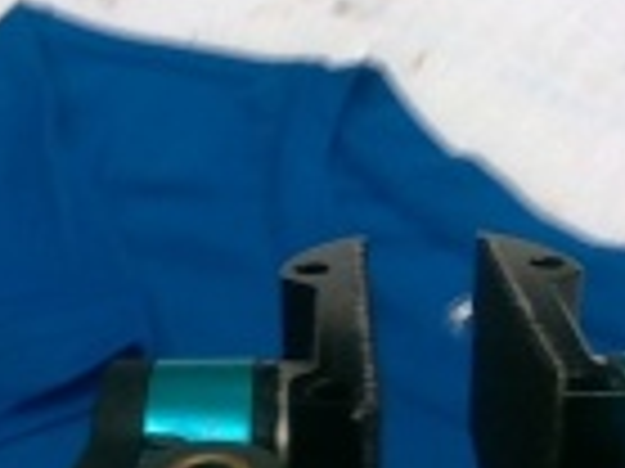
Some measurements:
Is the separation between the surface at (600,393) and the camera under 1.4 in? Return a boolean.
False
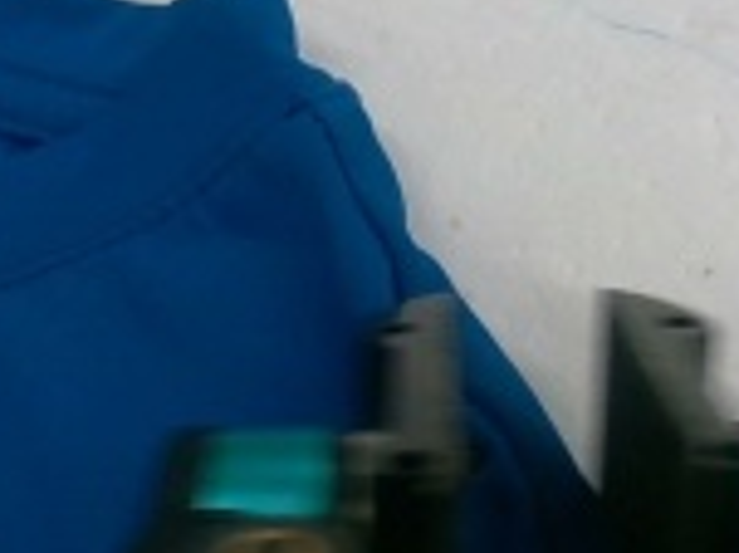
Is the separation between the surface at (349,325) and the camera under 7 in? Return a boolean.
True
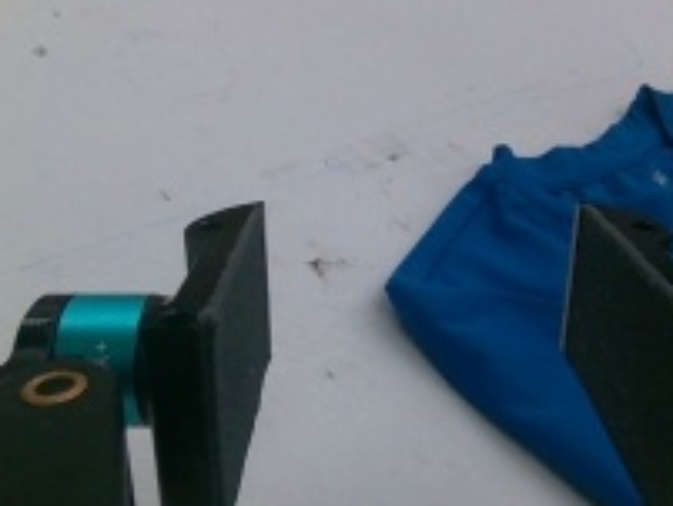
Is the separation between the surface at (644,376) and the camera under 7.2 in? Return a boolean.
True
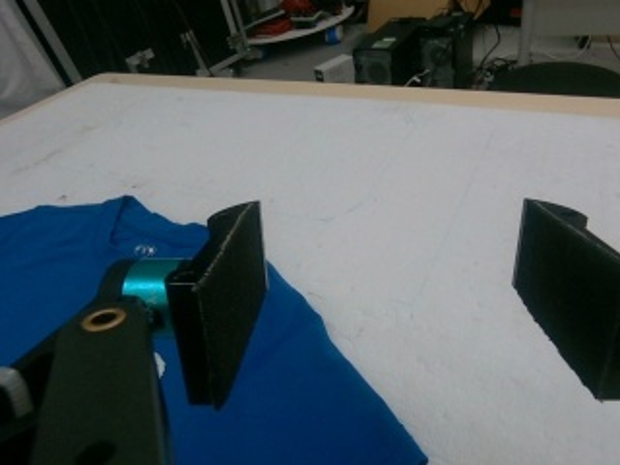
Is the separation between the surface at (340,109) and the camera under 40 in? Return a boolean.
True
